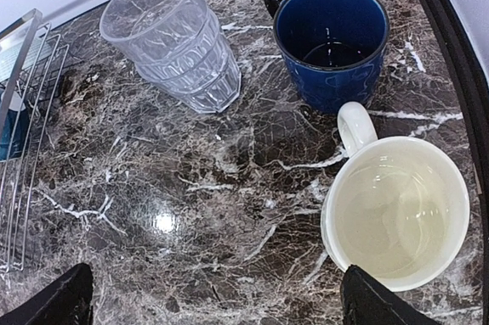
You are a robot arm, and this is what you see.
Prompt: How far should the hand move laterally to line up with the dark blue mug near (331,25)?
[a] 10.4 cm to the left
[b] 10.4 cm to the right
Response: b

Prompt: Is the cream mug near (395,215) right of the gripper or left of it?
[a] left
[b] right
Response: b

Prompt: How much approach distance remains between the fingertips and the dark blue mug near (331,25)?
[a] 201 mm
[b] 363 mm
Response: a

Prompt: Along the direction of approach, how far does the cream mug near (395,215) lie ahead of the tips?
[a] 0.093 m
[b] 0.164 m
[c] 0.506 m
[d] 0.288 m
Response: a

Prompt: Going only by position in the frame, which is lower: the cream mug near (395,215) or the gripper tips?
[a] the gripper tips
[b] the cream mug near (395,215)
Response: a

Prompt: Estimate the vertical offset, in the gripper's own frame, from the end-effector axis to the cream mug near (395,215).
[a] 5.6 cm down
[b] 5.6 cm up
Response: a

